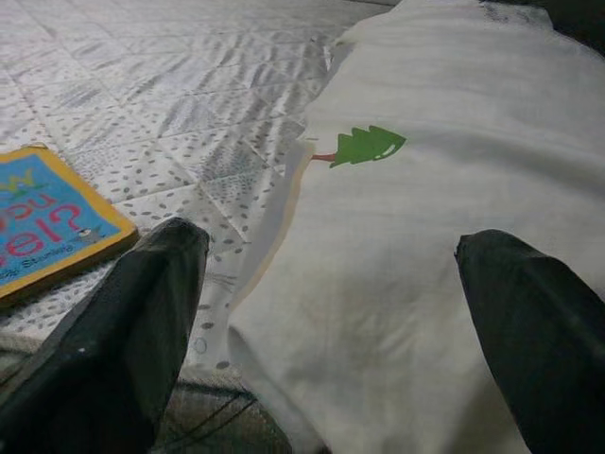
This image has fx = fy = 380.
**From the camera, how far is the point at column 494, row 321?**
3.3 inches

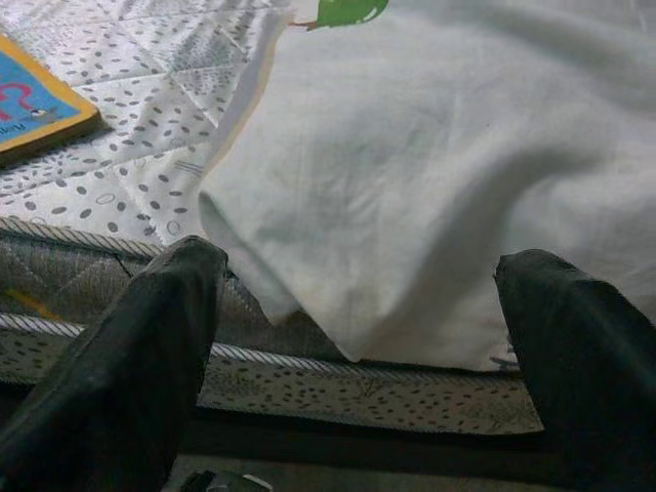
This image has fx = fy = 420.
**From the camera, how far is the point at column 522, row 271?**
3.5 inches

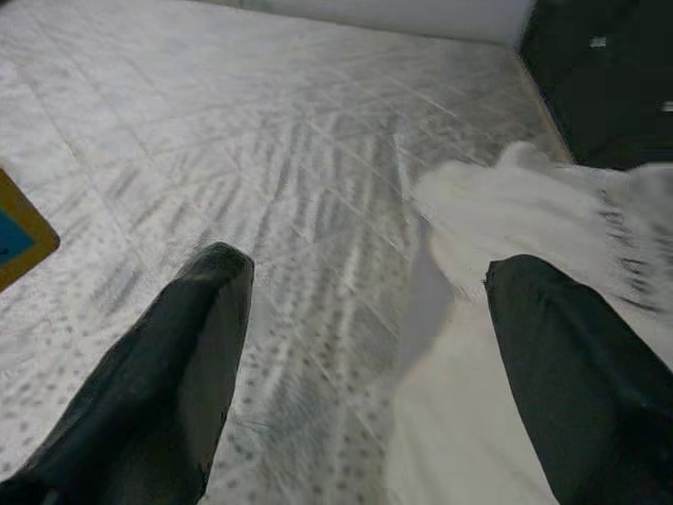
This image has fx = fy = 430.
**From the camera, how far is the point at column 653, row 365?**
2.4 inches

